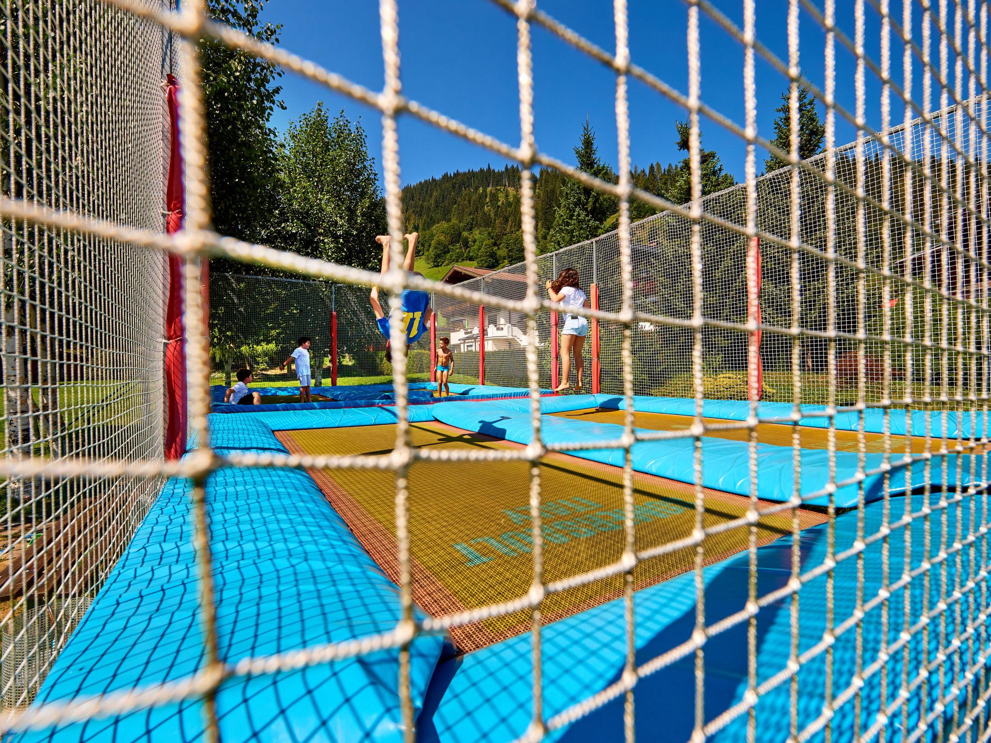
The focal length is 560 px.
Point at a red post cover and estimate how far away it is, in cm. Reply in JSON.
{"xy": [174, 292], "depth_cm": 341.3}
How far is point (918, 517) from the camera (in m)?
1.941
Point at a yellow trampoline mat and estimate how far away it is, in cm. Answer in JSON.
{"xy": [499, 522], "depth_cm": 269.0}
